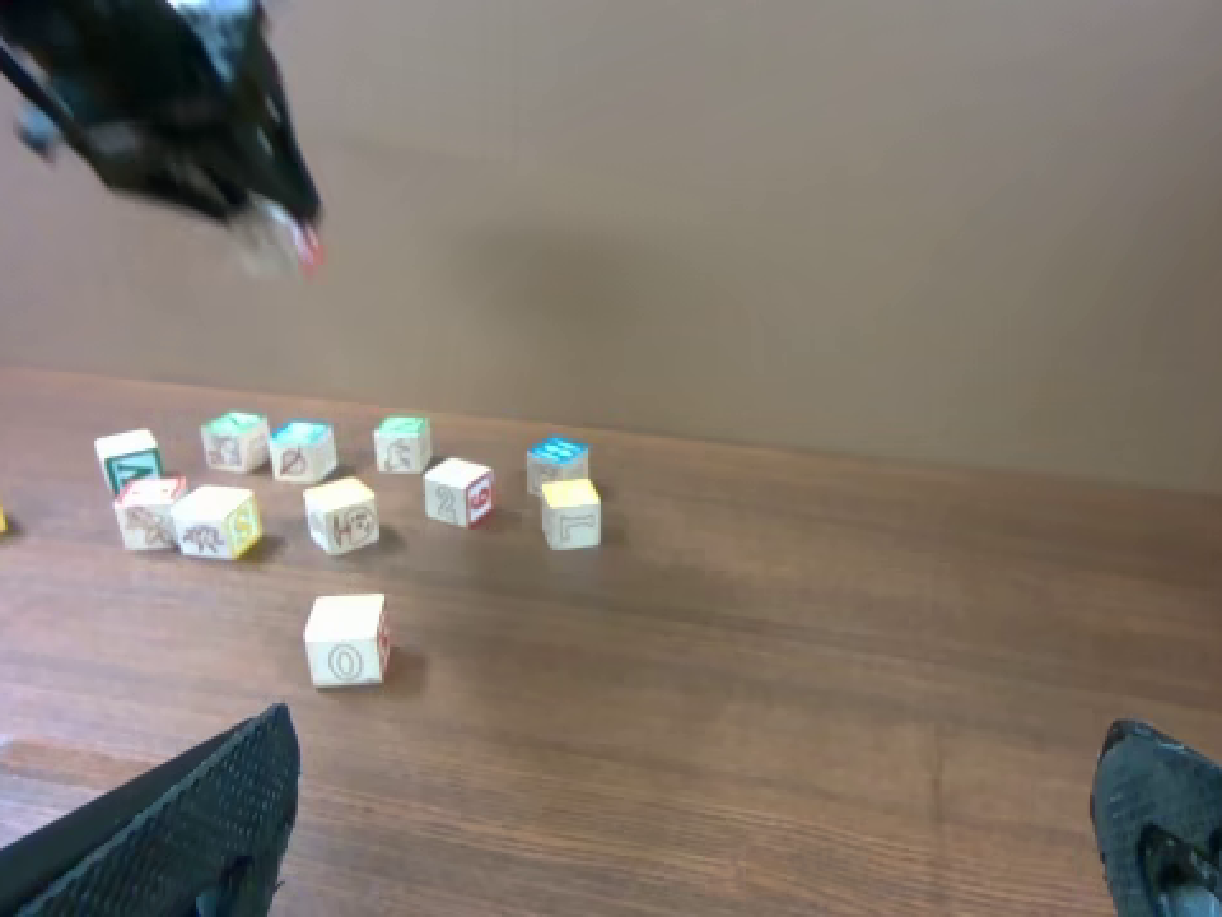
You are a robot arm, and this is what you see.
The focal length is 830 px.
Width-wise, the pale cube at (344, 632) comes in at 3.4 cm.
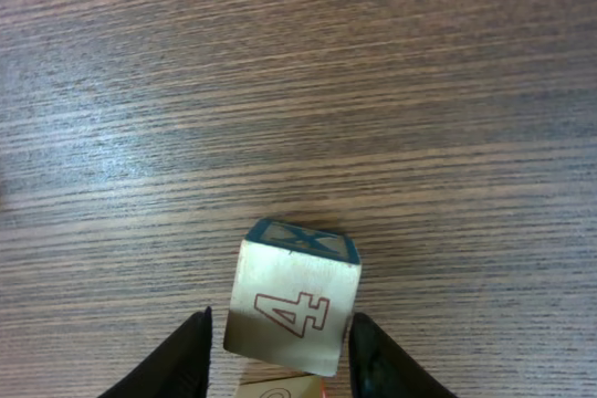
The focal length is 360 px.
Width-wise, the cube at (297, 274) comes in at 2.9 cm.
